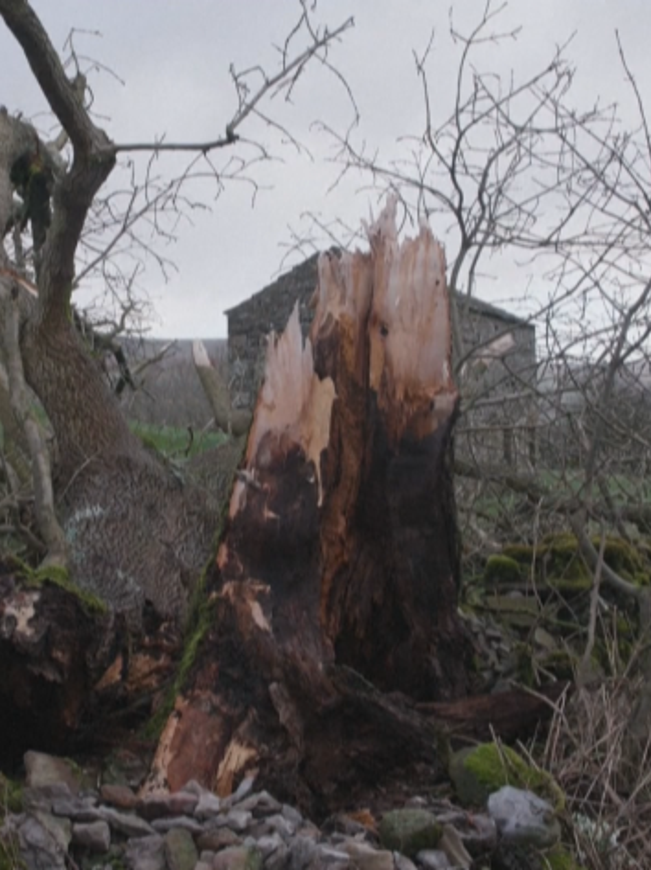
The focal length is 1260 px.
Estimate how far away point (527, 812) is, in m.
4.465
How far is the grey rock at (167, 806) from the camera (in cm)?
444.1
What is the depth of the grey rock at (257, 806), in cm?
459.8
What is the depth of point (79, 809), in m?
4.332
